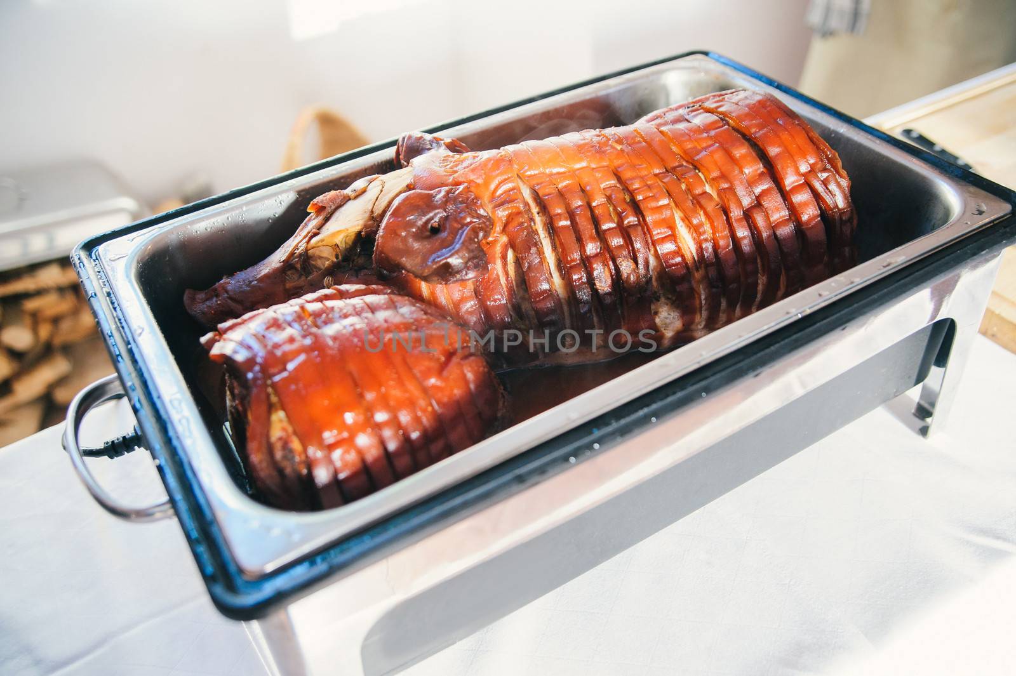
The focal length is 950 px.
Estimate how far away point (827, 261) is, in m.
0.597
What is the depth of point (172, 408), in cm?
46.4
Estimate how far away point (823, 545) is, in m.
0.571
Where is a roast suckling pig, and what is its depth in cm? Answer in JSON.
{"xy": [526, 268], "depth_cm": 55.1}
